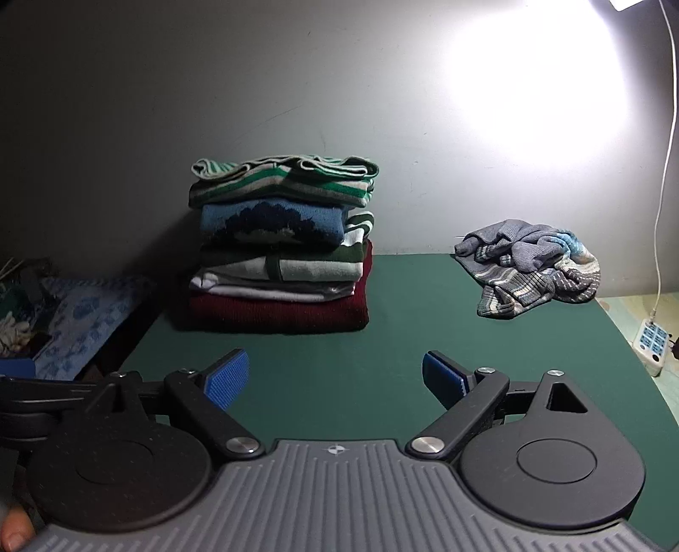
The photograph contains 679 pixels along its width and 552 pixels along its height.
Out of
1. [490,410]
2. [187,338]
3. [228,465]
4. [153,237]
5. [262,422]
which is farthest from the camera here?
[153,237]

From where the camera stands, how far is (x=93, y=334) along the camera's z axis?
0.45 m

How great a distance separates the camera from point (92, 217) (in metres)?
0.61

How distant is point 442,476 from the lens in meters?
0.05

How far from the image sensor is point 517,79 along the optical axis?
436mm

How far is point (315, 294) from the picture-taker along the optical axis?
42.3cm

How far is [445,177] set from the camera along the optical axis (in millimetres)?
546

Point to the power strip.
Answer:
(652, 344)

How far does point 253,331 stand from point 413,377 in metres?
0.23

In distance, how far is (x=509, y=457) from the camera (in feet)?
0.16

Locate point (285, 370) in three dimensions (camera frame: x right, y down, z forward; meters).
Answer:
(-0.064, 0.119, 0.383)

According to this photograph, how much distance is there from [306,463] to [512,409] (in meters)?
0.07

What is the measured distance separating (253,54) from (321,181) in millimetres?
315

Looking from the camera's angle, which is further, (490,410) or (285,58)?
(285,58)

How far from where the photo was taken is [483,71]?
1.441 feet

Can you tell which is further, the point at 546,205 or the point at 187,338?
the point at 546,205

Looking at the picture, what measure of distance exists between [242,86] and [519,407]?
23.39 inches

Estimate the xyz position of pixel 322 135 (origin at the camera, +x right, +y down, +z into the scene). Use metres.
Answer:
(-0.024, -0.246, 0.522)
